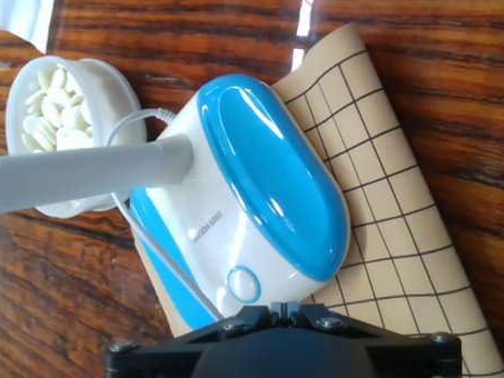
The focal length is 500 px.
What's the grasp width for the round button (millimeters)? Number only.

26

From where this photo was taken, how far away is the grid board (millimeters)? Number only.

292

